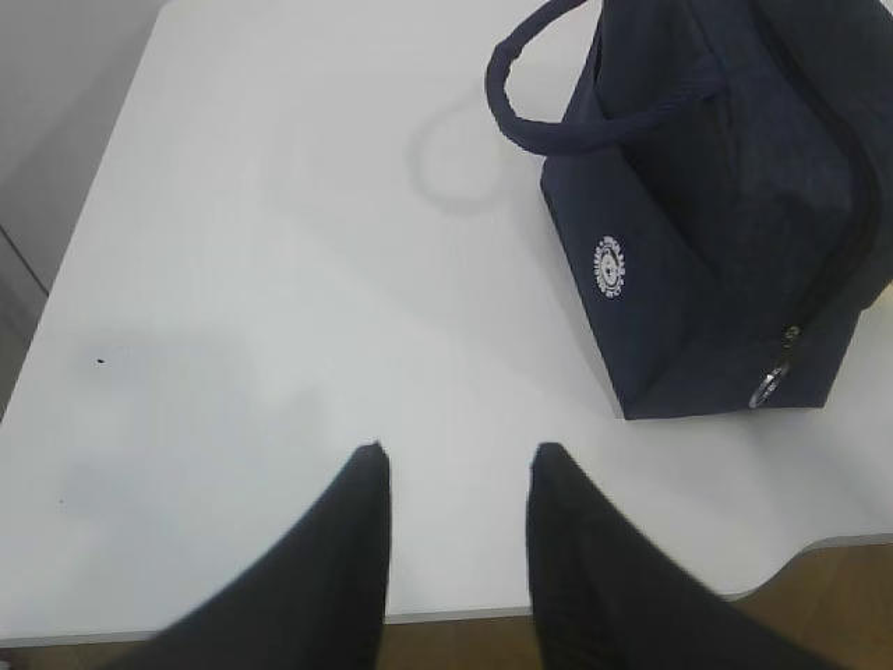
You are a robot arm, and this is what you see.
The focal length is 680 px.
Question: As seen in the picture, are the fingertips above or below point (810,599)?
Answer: Above

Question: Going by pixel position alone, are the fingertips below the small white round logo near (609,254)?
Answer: Yes

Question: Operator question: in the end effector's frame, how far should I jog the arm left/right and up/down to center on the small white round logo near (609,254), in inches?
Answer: Right 3.3 in, then down 1.1 in

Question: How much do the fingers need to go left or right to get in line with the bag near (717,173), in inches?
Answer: Right 4.1 in

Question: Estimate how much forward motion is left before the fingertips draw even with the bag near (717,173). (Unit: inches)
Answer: About 6.9 in

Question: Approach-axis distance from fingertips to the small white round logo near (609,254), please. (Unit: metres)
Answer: About 0.257 m

